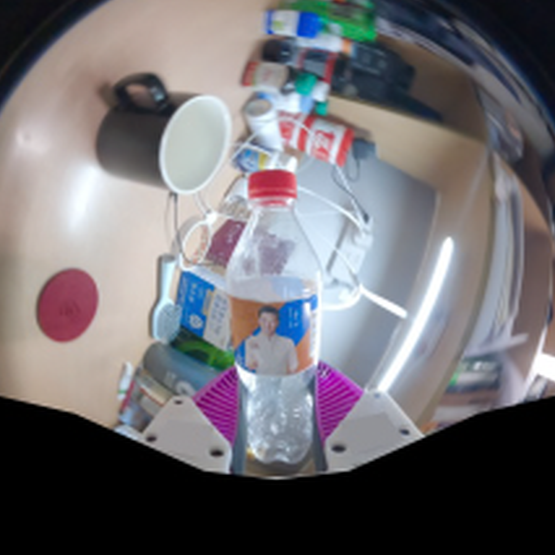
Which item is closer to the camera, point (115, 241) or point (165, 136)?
point (165, 136)

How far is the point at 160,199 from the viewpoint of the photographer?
26.5 cm

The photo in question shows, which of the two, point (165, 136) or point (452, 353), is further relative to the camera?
point (452, 353)

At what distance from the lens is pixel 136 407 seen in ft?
1.21

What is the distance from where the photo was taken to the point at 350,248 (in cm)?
61.4

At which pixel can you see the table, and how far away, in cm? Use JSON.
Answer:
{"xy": [89, 230], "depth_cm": 17.3}

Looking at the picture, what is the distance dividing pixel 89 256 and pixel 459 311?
0.50 m

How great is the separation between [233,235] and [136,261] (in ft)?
0.77

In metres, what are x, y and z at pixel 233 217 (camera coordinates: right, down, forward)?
(-0.093, -0.125, 0.459)

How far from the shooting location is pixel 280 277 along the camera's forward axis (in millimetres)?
93

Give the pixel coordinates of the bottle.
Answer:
(264, 308)

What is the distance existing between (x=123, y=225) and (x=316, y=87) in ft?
1.38

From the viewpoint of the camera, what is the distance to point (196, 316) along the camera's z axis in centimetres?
41.7

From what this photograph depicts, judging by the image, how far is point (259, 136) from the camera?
375 mm

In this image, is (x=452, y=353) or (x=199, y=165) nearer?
(x=199, y=165)

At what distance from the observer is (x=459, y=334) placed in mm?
237

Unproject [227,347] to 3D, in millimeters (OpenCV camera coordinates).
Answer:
(-96, 137, 421)

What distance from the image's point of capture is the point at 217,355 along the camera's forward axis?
46.0 cm

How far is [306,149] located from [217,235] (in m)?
0.29
